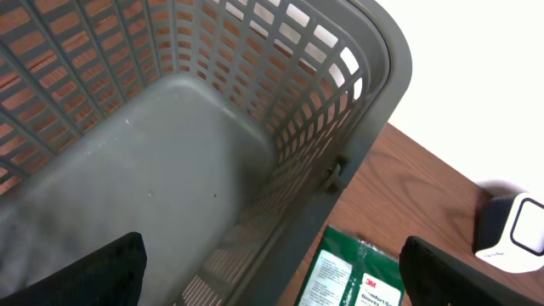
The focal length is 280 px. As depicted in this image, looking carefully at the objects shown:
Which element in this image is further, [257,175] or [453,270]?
[257,175]

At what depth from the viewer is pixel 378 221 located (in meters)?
0.479

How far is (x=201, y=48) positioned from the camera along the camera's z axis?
1.317 ft

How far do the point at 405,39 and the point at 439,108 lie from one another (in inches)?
12.46

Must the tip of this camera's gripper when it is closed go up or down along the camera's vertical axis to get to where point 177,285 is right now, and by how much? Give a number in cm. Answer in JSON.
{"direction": "down", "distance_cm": 13.9}

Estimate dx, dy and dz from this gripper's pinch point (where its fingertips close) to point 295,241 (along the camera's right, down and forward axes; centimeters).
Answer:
(1.3, 1.5, 5.7)

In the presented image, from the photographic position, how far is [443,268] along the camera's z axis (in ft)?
0.238

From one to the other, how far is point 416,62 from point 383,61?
27.4cm

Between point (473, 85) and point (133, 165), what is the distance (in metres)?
0.535

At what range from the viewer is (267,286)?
0.459 ft

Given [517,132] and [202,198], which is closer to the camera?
[202,198]

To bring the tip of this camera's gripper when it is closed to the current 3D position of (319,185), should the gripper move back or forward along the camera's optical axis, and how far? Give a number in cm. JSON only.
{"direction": "forward", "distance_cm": 7.8}

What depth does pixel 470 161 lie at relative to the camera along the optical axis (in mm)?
539

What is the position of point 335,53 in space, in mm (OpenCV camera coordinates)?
(61, -99, 276)

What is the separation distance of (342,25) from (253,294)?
23.3 cm

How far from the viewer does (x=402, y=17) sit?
0.411 metres

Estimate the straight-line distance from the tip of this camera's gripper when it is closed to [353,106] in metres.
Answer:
0.180

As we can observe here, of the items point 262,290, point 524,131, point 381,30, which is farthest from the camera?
point 524,131

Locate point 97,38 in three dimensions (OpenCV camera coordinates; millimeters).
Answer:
(-190, -123, 294)

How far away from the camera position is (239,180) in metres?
0.432

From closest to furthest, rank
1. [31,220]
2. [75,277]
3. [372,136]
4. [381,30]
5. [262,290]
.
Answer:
1. [75,277]
2. [262,290]
3. [372,136]
4. [381,30]
5. [31,220]

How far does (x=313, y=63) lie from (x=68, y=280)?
287 mm

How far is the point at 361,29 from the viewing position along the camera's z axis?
243 millimetres

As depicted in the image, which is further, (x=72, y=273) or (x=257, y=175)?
(x=257, y=175)

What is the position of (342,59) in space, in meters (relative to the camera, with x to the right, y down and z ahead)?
(0.069, -0.094, 0.275)

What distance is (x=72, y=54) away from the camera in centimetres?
28.2

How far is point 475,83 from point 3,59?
580 mm
